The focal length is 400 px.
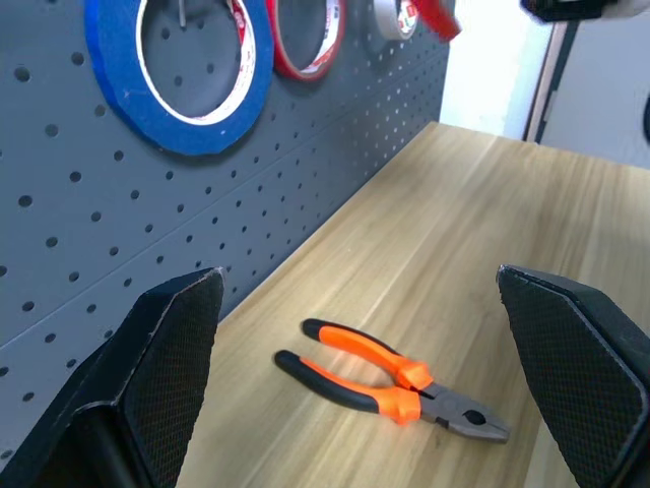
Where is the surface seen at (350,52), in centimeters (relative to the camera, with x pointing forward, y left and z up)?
(36.8, -2.7, 17.8)

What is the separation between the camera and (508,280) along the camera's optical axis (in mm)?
96

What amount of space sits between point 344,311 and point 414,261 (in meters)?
0.090

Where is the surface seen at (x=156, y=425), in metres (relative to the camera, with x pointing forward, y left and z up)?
(0.065, 0.027, -0.029)

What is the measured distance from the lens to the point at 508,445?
0.247 metres

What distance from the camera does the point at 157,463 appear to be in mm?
64

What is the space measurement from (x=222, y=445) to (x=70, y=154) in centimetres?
19.4

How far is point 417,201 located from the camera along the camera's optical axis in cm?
45.4

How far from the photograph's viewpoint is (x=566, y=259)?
378mm

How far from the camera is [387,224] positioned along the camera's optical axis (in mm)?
424

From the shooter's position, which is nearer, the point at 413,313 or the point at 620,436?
the point at 620,436

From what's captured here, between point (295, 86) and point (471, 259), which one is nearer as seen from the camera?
point (295, 86)

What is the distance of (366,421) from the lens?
0.862 ft

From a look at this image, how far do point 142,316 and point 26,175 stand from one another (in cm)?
16.0

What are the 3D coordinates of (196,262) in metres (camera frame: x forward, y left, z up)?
(0.300, 0.093, -0.013)

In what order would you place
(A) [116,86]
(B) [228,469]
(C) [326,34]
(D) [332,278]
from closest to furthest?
(A) [116,86], (B) [228,469], (C) [326,34], (D) [332,278]

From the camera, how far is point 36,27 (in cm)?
16.9

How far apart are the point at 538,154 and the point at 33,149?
1.858 feet

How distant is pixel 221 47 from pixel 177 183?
0.089m

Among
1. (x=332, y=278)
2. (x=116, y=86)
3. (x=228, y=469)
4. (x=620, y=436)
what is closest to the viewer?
(x=620, y=436)

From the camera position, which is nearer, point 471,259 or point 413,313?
point 413,313

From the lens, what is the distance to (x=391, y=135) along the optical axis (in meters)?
0.507

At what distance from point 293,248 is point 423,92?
0.312 meters
